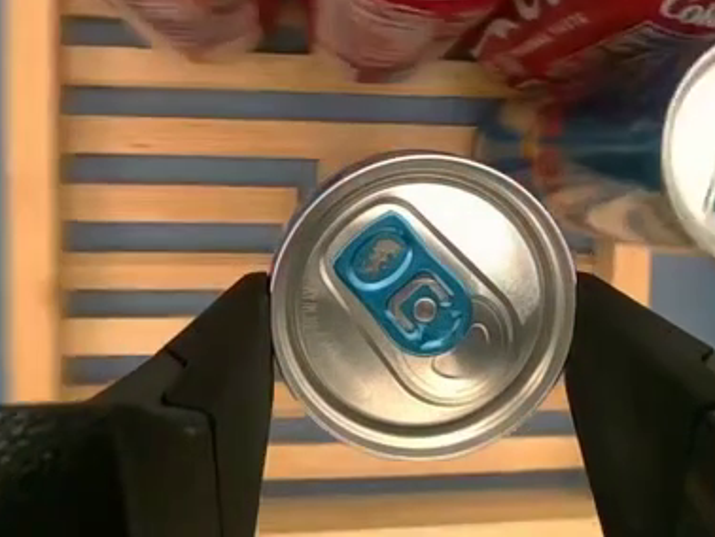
**Question:** Give me the width of the blue-tab can at pixel 422,282, please.
**Answer:** 46 millimetres.

**Question:** What depth does the camera see the blue-tab can at pixel 422,282 at?
**Answer:** 90 millimetres.

